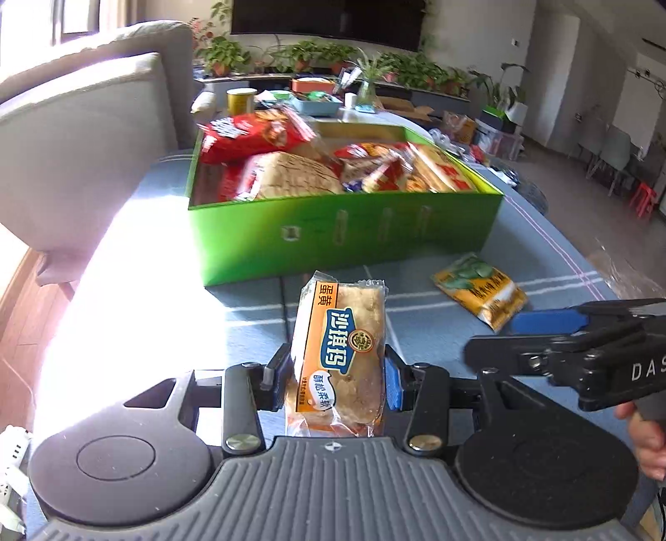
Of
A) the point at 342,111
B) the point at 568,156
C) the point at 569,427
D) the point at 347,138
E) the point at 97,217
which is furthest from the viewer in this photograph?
the point at 568,156

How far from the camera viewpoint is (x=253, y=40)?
1815 millimetres

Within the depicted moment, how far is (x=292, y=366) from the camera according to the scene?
12.1cm

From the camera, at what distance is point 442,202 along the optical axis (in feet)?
0.818

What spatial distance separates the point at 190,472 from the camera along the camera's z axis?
0.157 feet

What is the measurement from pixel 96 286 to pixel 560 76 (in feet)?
15.374

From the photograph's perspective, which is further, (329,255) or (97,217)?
(97,217)

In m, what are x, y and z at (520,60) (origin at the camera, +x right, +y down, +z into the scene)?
(2.066, -2.420, 2.328)

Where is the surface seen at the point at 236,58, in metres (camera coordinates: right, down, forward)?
(-0.695, -1.599, 1.749)

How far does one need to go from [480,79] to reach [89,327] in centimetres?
332.7

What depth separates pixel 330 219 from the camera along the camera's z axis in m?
0.228

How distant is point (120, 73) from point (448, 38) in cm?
298.4

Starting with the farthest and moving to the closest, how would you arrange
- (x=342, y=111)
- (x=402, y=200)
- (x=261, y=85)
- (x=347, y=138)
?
(x=261, y=85), (x=342, y=111), (x=347, y=138), (x=402, y=200)

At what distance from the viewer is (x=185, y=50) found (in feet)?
1.359

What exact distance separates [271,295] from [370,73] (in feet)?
4.060

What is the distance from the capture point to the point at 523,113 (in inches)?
95.25

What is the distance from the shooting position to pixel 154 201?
1.031 ft

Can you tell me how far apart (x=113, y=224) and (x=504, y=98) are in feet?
11.001

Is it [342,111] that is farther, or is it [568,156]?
[568,156]

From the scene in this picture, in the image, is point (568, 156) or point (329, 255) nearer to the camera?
point (329, 255)

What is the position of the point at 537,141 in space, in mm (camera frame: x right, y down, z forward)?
(2812, -1908, 3308)

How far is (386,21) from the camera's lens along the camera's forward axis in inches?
74.98

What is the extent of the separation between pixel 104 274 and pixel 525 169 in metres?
3.218
